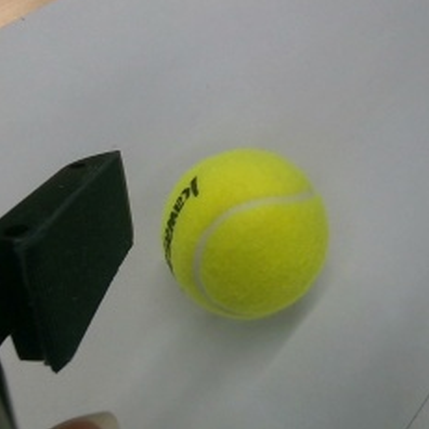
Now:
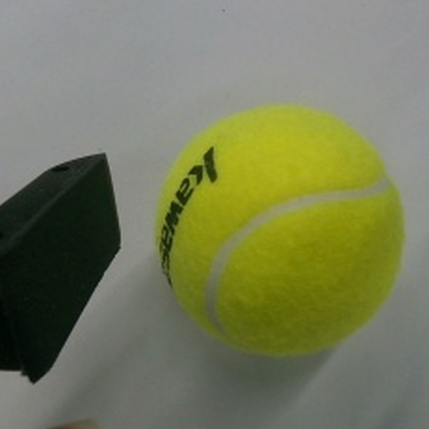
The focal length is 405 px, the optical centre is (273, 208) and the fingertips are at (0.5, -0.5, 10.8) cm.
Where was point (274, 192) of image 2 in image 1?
[232, 199]
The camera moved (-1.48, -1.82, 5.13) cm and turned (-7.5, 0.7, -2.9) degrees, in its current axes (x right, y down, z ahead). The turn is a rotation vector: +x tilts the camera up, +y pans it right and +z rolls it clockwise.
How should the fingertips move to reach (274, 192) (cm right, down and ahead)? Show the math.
In image 1: (232, 199)
Lens distortion: small
Without the rotation = (232, 199) rotated by (7.5, -0.7, 2.9) degrees = (228, 143)
Disparity in y = 143 - 192 = -49 px
Pixels from centre = 143 - 208 = -65 px
Depth = (focal length * move down - pixels from centre * move ahead) / disparity = (405 * (-1.82) - (-65) * 5.13) / (-49) = (-737.1 - (-333.45)) / (-49) = -403.65 / (-49) = 8.2 cm
Right of the camera = (x - centre x) * depth / focal length = (274 - 273) * 8.2 / 405 = 0.0 cm
Down from the camera = (y - centre y) * depth / focal length = (192 - 208) * 8.2 / 405 = -0.3 cm
Offset = (right, down, depth) - fingertips = (0.0, -0.3, 8.2) - (0.5, -0.5, 10.8) = (-0.5, 0.2, -2.6) cm
Would closing now pinch that exact spot? yes
